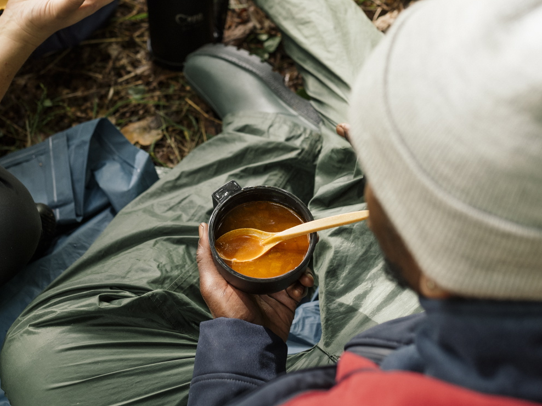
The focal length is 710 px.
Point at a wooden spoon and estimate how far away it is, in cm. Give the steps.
Position in the image: (267, 240)
Edges: (216, 250), (366, 213)
Size in pixels = sqrt((366 - 216)^2 + (250 - 213)^2) = 154 px
True size: about 16.4 cm
Distance = focal length * true size / size in pixels = 710 * 16.4 / 154 = 75.6 cm
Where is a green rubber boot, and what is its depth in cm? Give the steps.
Position in the image: (243, 85)
Edges: (186, 60), (320, 119)
Size in pixels = sqrt((320 - 186)^2 + (119 - 60)^2) = 146 px
True size: about 22.5 cm
Distance = focal length * true size / size in pixels = 710 * 22.5 / 146 = 109.4 cm
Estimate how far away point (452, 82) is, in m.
0.433
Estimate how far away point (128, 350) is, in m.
0.776
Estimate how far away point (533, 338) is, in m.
0.452
